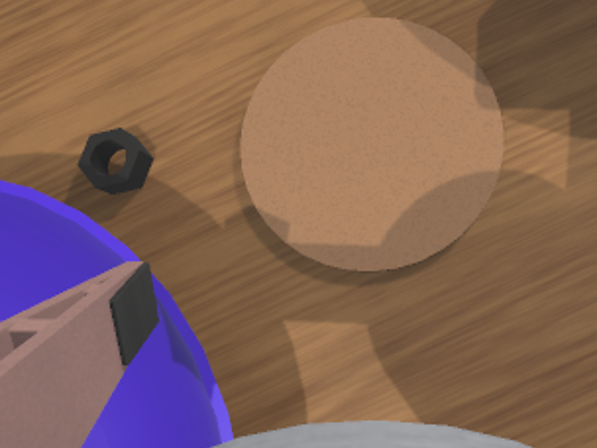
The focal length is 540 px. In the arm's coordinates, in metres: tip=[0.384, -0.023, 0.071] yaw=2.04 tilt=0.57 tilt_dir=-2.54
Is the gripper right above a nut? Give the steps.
Nut: at (101, 160)
Spot straight below the gripper: (393, 301)
Gap right in the picture ~ -0.103 m
Gap up in the picture ~ 0.048 m
Picture right, in the arm's axes = (cos(yaw), sin(yaw)) = (cos(2.04), sin(2.04)) = (-0.452, 0.892)
Picture up, in the arm's axes = (-sin(yaw), cos(yaw)) = (-0.892, -0.452)
Move = gap right * picture right + gap up * picture up = -0.103 * (-0.452, 0.892) + 0.048 * (-0.892, -0.452) = (0.004, -0.114) m
Goal = tip + move = (0.384, -0.023) + (0.004, -0.114) = (0.388, -0.137) m
Distance to move = sqrt(0.004**2 + (-0.114)**2) = 0.114 m
Lined up (within 0.02 m)? 0.114 >= 0.02, so no
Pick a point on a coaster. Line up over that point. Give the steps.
Coaster: at (372, 144)
Spot straight below the gripper: (393, 301)
Gap right in the picture ~ -0.007 m
Gap up in the picture ~ 0.052 m
Picture right, in the arm's axes = (cos(yaw), sin(yaw)) = (cos(2.04), sin(2.04)) = (-0.452, 0.892)
Picture up, in the arm's axes = (-sin(yaw), cos(yaw)) = (-0.892, -0.452)
Move = gap right * picture right + gap up * picture up = -0.007 * (-0.452, 0.892) + 0.052 * (-0.892, -0.452) = (-0.043, -0.030) m
Goal = tip + move = (0.384, -0.023) + (-0.043, -0.030) = (0.341, -0.053) m
Distance to move = sqrt((-0.043)**2 + (-0.030)**2) = 0.052 m
Lined up already (within 0.02 m)? 0.052 >= 0.02, so no
